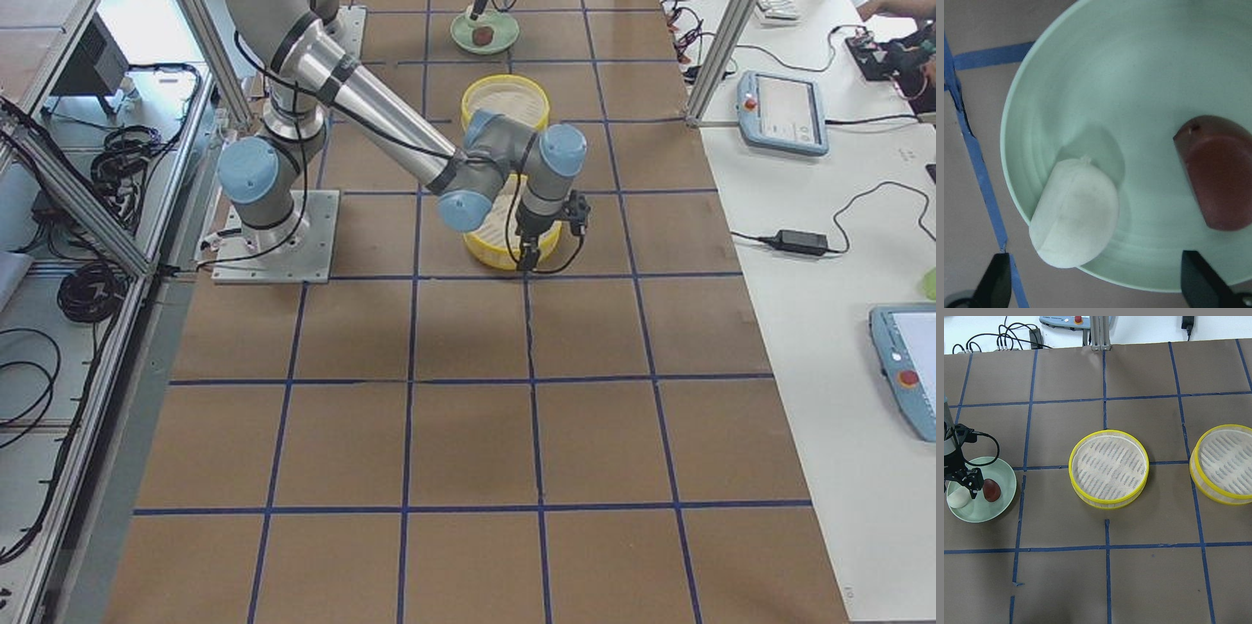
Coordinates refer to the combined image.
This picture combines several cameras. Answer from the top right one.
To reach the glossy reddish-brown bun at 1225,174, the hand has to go right.
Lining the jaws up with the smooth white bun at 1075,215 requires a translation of 1.0 cm to the left and 2.3 cm up.
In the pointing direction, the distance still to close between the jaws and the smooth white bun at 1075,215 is 0.8 cm.
